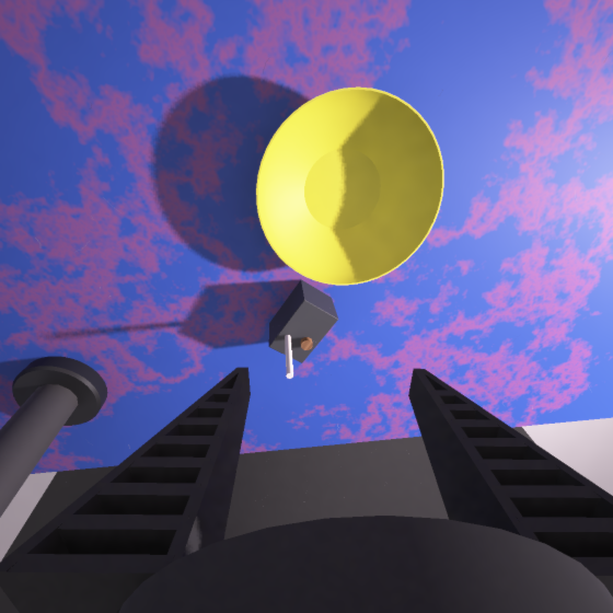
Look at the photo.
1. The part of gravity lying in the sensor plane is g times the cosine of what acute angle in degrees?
61
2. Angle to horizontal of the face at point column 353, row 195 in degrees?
0
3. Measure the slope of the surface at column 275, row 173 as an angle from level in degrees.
45
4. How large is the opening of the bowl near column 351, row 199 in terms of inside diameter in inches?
5.9
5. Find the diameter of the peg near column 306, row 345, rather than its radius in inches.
0.5
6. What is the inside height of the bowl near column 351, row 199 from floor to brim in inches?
1.5
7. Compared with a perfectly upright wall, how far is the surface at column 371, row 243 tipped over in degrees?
51
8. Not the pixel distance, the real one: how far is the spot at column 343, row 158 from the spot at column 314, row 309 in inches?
5.4
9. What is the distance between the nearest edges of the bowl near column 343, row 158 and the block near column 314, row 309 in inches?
0.8
